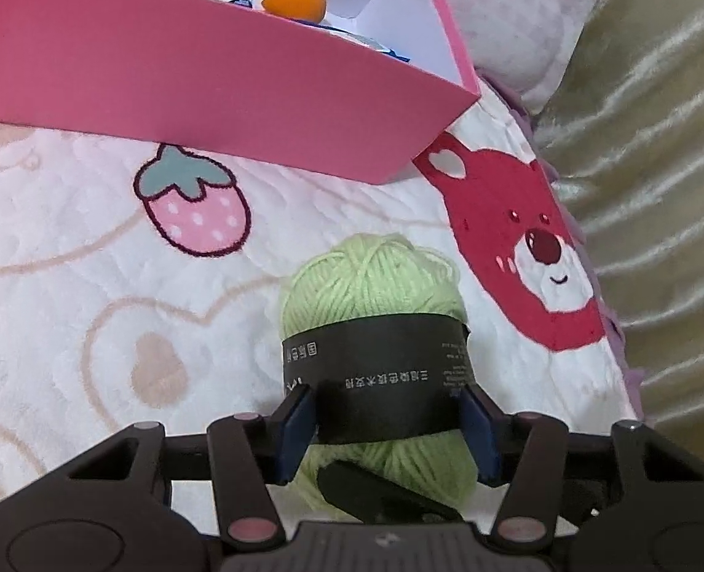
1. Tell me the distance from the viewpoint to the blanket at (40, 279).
7.3 inches
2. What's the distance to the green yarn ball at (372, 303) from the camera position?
6.1 inches
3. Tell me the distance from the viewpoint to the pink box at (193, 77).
8.1 inches
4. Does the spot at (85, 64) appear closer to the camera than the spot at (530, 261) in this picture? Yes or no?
Yes
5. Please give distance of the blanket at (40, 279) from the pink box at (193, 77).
4.9 inches
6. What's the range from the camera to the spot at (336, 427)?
5.7 inches
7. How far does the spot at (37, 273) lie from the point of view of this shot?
7.3 inches
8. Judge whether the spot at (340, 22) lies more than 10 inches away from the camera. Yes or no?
Yes
